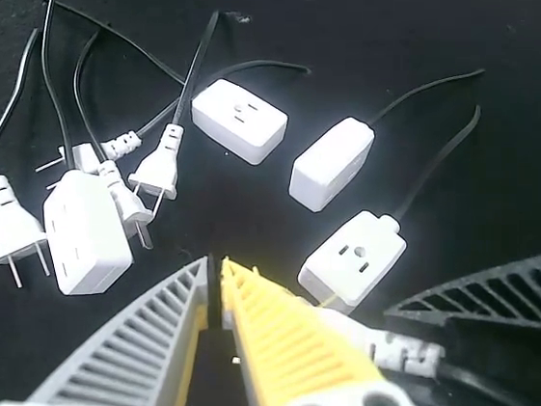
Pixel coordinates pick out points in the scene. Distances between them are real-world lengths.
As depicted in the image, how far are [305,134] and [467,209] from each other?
0.327 ft

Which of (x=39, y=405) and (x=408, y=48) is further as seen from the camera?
(x=408, y=48)

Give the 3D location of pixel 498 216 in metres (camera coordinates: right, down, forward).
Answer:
(0.126, 0.007, 0.248)

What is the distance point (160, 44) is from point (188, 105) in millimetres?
66

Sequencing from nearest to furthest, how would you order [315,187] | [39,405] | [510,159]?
[39,405] < [315,187] < [510,159]

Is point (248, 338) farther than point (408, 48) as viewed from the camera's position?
No

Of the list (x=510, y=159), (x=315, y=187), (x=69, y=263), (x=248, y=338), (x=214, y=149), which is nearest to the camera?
(x=248, y=338)

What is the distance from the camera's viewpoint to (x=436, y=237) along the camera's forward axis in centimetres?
23.4

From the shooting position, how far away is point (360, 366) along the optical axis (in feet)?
0.267

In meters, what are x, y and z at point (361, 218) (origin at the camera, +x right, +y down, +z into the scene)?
(0.044, 0.008, 0.214)

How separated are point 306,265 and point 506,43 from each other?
254 millimetres

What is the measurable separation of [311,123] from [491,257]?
0.122 meters

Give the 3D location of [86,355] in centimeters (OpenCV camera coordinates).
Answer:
(-3.5, 2.9, 8.3)

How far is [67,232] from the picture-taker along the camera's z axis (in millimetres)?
182

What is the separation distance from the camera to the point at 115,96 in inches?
9.90

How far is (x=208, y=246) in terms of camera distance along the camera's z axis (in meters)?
0.213

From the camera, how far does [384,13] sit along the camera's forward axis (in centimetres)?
32.8

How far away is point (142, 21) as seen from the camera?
287 mm

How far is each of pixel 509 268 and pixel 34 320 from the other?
0.179 metres

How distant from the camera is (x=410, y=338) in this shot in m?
0.104

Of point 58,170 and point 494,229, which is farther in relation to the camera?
point 494,229

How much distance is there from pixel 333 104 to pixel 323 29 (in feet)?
0.230

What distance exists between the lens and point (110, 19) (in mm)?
284
